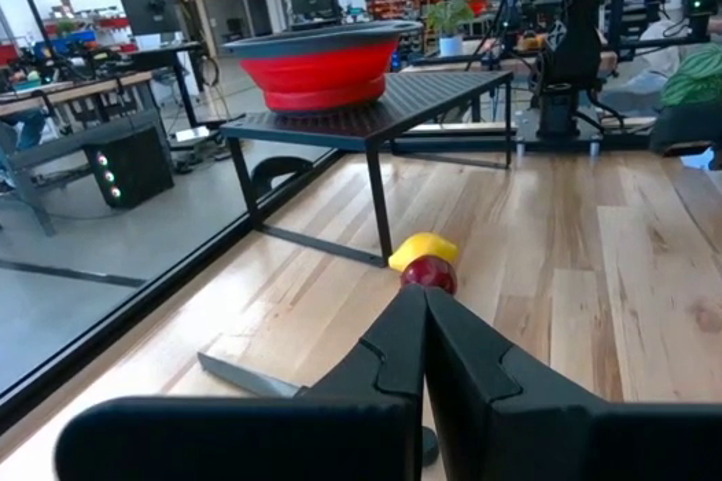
Prompt: need to line up on the red bowl at (317, 68), how much each way
Use a full sentence.
Response: The gripper is lined up with the red bowl at (317, 68) once it moves 7.6 cm to the left and 6.3 cm up.

Prompt: What's the depth of the red bowl at (317, 68) in this frame? Use a full sentence.
Response: From the viewpoint of this photo, the red bowl at (317, 68) is 43.6 cm away.

Prompt: fingertips to the red apple at (430, 272) under 10 cm?
Response: No

